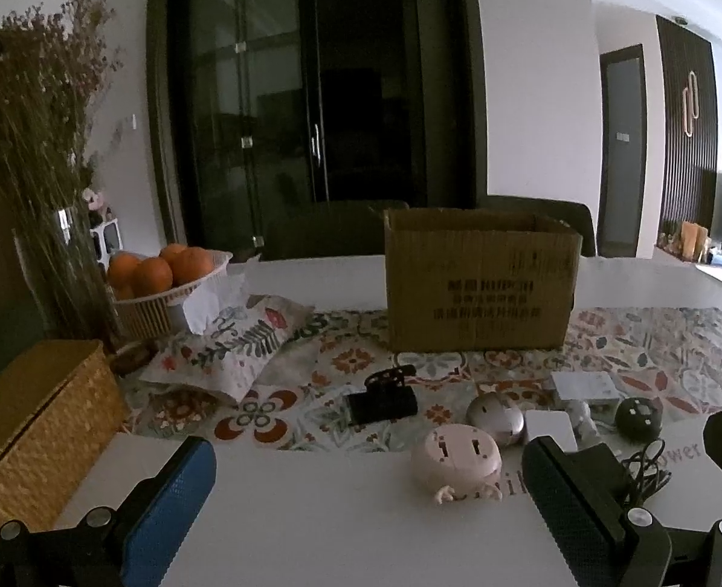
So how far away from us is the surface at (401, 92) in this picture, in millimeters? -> ~1594 millimeters.
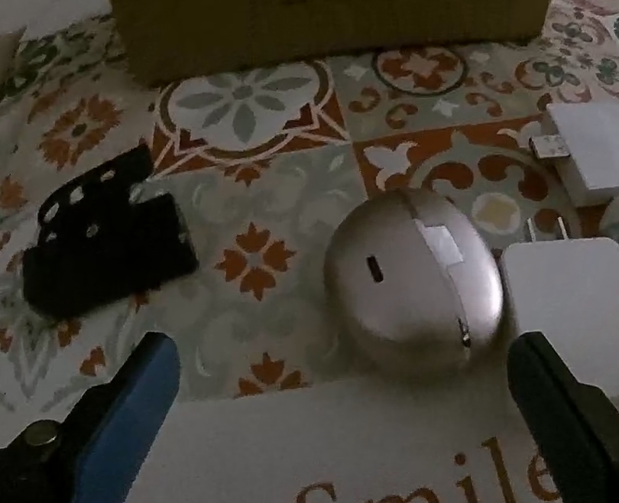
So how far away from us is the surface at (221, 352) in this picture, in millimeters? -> ~152 millimeters.
